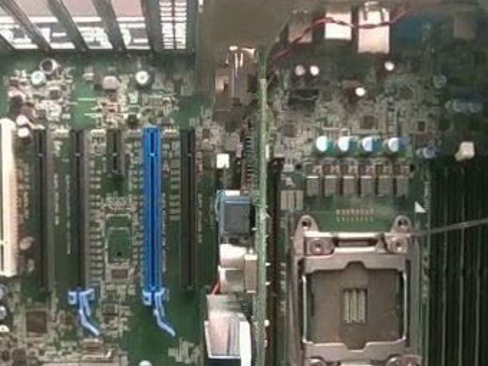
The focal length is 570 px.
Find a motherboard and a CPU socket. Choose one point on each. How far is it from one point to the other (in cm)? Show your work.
Motherboard: pixel (105, 191), depth ≈ 32.1 cm
CPU socket: pixel (353, 282), depth ≈ 32.5 cm
Difference across the image ≈ 15.1 cm
Depth difference = 32.5 - 32.1 = 0.4 cm
Total distance = sqrt(difference across the image^2 + depth difference^2) = sqrt(15.1^2 + 0.4^2) = 15.1 cm
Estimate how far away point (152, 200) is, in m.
0.32
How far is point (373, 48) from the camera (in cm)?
29.3
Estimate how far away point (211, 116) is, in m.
0.32
